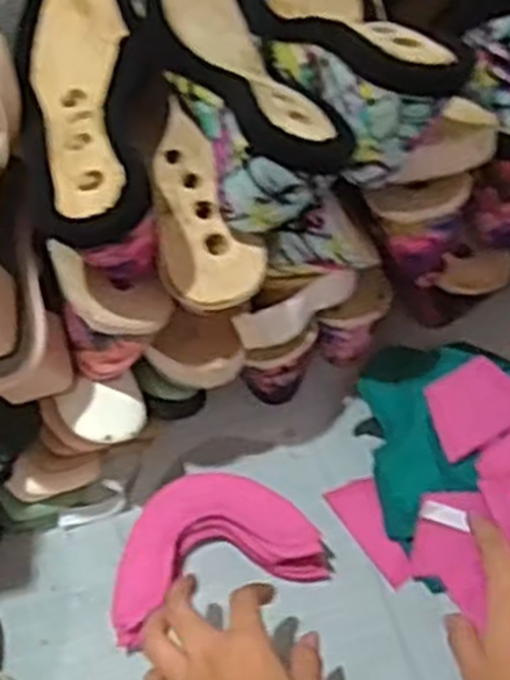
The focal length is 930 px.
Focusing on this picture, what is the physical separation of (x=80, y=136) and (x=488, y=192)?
0.861 feet

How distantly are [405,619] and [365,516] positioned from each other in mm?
77

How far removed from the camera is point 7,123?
0.53 meters

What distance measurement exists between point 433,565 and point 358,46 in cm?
32.3

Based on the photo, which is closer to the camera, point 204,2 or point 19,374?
point 19,374

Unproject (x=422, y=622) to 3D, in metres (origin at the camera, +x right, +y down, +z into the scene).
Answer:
(0.107, 0.181, 0.580)

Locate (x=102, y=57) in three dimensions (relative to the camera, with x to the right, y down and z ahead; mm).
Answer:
(-92, -170, 588)

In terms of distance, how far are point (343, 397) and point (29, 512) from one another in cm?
23.4

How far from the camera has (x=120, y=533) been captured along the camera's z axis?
63.0 centimetres

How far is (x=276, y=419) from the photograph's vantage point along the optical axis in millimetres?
673

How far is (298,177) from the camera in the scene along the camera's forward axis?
1.589 ft

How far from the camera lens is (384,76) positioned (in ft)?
1.53

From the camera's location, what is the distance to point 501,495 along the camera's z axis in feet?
1.97

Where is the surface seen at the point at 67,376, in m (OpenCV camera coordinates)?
(-0.113, 0.022, 0.569)

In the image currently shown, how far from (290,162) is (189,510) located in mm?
256

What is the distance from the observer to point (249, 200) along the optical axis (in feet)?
1.66

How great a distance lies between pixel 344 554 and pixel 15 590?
222mm

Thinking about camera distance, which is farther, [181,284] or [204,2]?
[204,2]

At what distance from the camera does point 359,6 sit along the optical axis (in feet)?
2.00

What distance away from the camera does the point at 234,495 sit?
626 millimetres

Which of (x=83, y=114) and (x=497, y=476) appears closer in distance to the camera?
(x=83, y=114)
